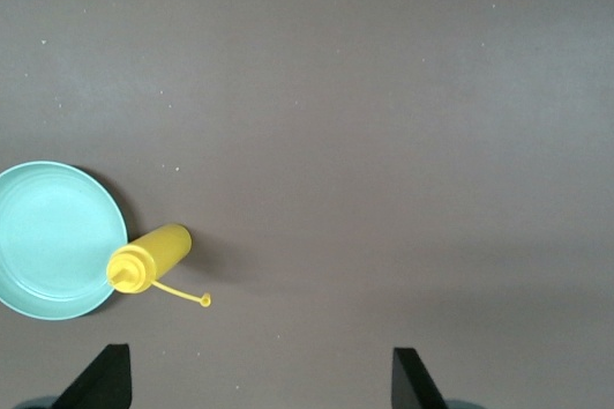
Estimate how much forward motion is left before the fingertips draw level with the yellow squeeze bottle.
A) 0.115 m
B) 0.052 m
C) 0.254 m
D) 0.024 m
C)
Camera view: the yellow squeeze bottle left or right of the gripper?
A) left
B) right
A)
